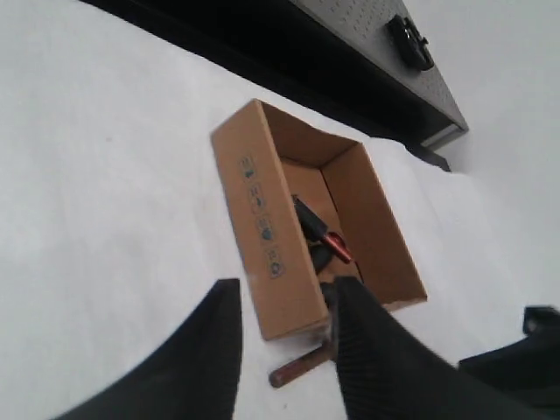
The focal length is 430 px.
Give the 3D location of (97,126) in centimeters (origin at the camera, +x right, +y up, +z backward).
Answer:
(-10.3, 3.7, -24.4)

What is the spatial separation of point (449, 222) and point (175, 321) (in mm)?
535

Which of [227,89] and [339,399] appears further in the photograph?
[227,89]

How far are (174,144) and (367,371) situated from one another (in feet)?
0.758

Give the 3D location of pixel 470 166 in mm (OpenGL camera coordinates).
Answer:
(369, 49, -847)

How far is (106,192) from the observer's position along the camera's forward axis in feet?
0.750

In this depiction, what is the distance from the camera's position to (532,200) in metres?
0.767

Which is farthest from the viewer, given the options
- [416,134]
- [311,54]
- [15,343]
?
[416,134]

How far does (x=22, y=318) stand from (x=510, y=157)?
0.825m

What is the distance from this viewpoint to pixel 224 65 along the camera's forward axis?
1.310 ft

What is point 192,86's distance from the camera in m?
0.328

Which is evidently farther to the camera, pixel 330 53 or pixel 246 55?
pixel 330 53

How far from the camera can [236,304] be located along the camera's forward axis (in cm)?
10.4

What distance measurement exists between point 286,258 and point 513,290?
2.120ft

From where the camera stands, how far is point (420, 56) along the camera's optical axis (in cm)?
67.4

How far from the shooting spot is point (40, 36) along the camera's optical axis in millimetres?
243

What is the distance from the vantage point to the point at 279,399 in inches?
10.02

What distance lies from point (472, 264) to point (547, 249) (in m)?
0.191

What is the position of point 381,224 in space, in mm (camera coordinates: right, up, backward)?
(88, -29, -379)

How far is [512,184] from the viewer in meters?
0.793

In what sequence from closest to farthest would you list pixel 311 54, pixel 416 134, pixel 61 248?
pixel 61 248 → pixel 311 54 → pixel 416 134

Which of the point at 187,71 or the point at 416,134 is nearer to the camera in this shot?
the point at 187,71

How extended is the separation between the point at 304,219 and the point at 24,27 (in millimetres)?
212
